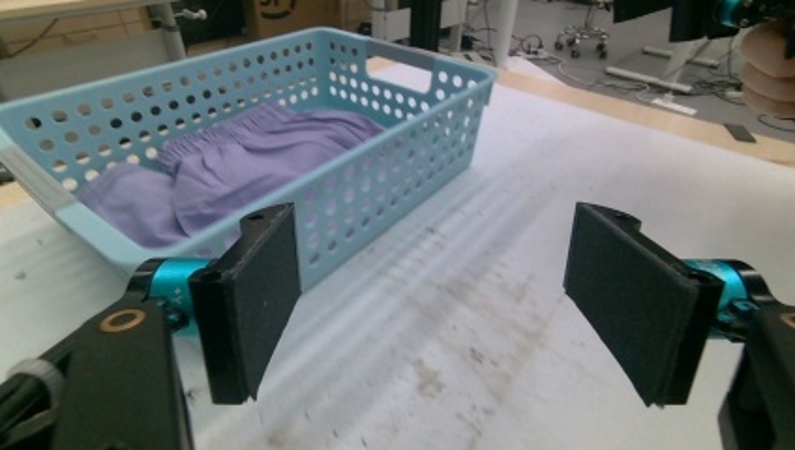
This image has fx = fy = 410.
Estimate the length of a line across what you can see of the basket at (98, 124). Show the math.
Real size ≈ 28.2 cm
Edge pixels: (57, 219), (480, 116)
Apparent size = √((480 − 57)² + (219 − 116)²) = 435 px
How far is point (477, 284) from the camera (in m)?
0.26
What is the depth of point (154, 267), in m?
0.08
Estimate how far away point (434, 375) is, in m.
0.21
